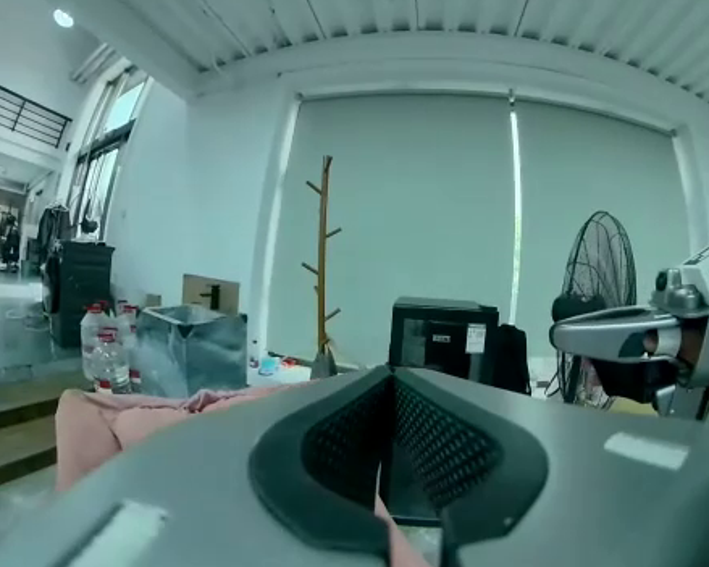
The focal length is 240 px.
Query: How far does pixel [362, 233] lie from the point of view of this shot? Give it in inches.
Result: 62.3 inches
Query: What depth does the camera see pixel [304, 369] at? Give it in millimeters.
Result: 1775 millimeters
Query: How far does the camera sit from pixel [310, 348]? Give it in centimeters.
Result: 171.0 centimeters
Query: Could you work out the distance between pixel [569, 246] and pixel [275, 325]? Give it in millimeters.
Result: 2149 millimeters
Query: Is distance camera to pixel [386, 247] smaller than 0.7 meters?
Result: No
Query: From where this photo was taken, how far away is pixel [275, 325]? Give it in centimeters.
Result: 178.1 centimeters
